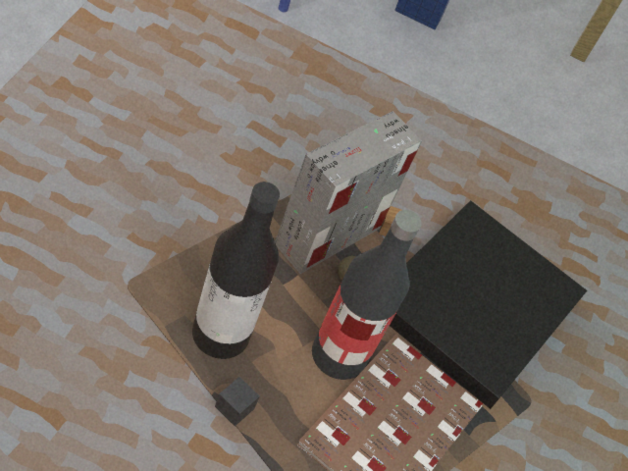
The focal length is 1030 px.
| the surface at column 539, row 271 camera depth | 1.48 m |
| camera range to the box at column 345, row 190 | 1.30 m |
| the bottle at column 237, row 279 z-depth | 1.17 m |
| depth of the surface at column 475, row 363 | 1.36 m |
